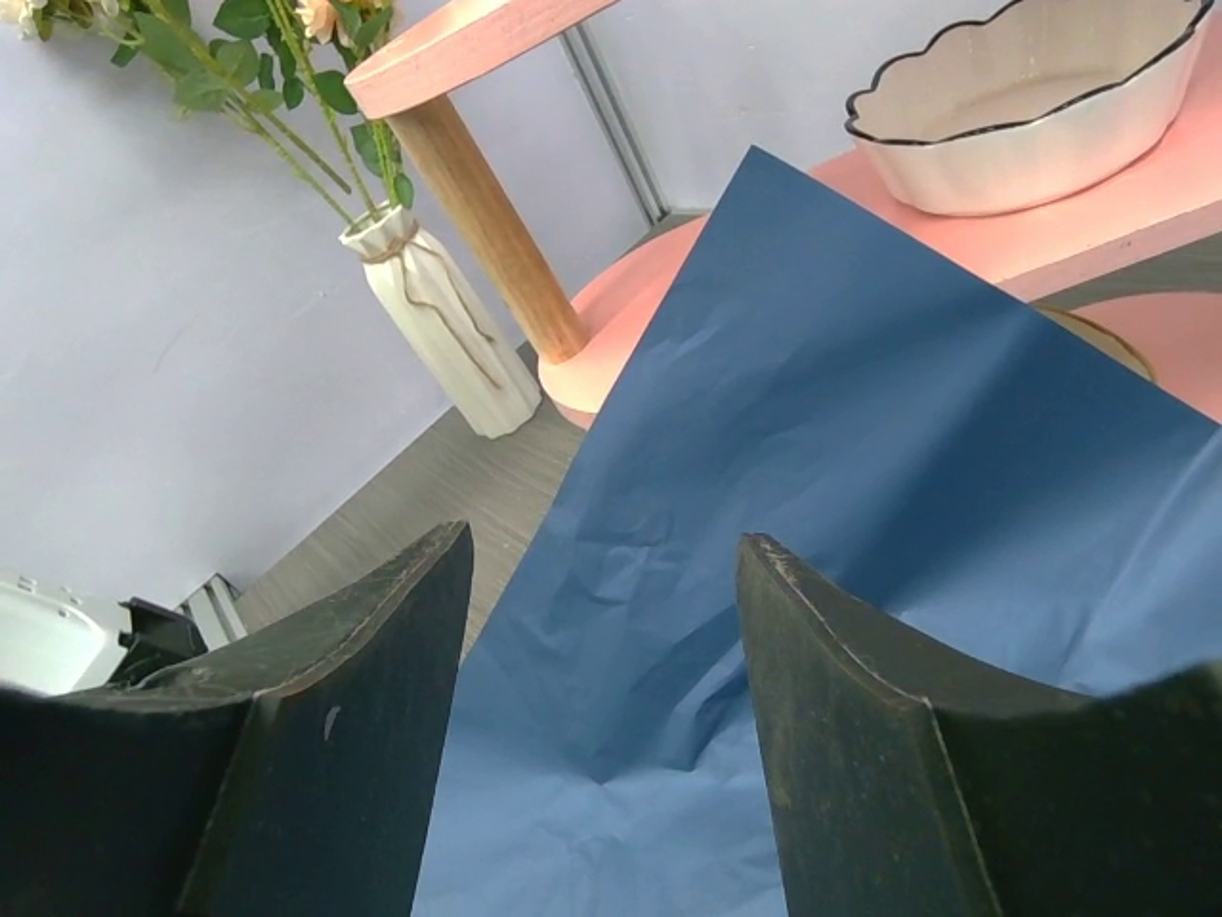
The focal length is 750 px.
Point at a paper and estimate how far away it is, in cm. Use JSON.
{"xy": [833, 392], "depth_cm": 31.9}
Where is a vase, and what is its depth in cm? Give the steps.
Pixel: (413, 276)
Edges: (410, 343), (476, 296)
Apparent size = sqrt((476 - 410)**2 + (343 - 296)**2) = 81 px
Real size ~ 7.5 cm
Distance from the camera = focal length * real size / apparent size = 750 * 7.5 / 81 = 69.4 cm
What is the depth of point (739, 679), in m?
0.389
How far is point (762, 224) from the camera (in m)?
0.288
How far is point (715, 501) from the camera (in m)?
0.349
